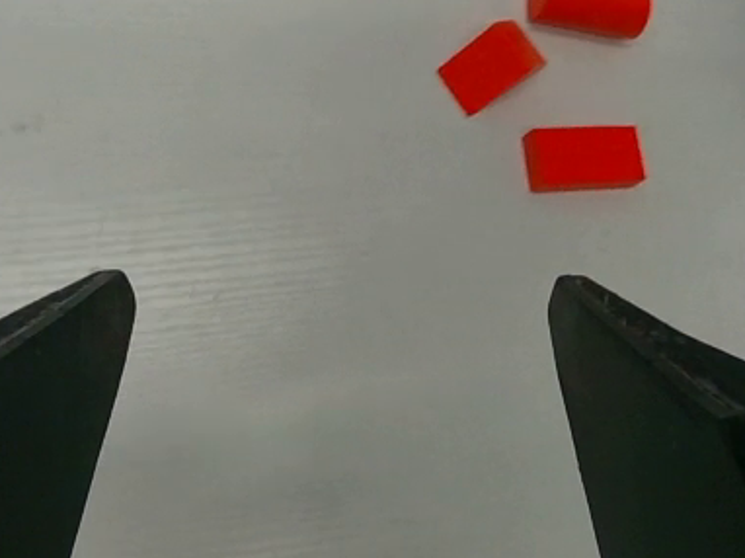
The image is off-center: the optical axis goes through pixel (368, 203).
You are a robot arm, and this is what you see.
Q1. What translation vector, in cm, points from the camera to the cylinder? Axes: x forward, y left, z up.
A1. (33.4, -9.7, 8.8)

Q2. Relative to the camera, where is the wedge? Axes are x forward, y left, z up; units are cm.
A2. (32.7, -5.3, 5.7)

